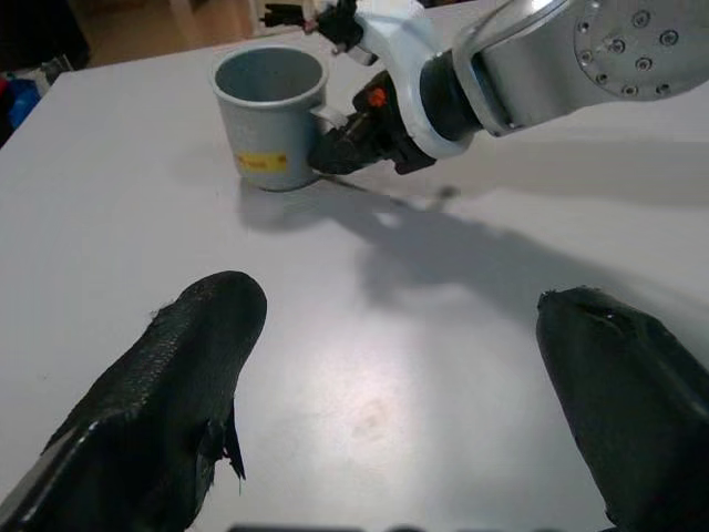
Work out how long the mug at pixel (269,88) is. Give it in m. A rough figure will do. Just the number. 0.11
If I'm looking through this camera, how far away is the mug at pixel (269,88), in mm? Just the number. 354
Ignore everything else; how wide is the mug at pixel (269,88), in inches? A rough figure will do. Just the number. 3
